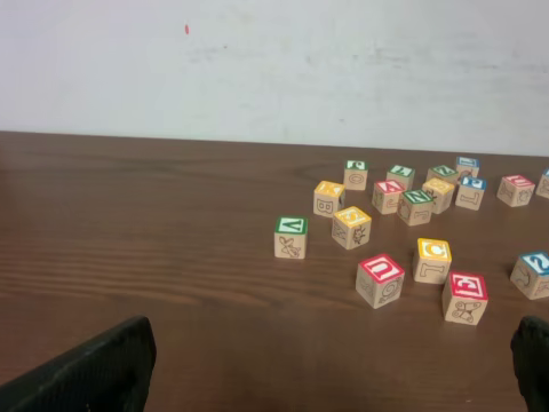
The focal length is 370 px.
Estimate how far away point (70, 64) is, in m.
0.557
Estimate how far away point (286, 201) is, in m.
0.465
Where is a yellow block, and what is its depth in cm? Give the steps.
Position in the image: (434, 250)
Edge pixels: (418, 247), (449, 251)
Apparent span = √((449 - 418)² + (251 - 247)²) = 31 px
Actual span ≈ 3.0 cm
Depth = focal length × actual span / apparent span = 370 × 3.0 / 31 = 35.8 cm
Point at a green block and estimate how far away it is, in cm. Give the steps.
Position in the image: (291, 224)
Edge pixels: (276, 225), (307, 225)
Apparent span = 307 - 276 = 31 px
Actual span ≈ 3.1 cm
Depth = focal length × actual span / apparent span = 370 × 3.1 / 31 = 37.0 cm
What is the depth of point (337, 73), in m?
0.566
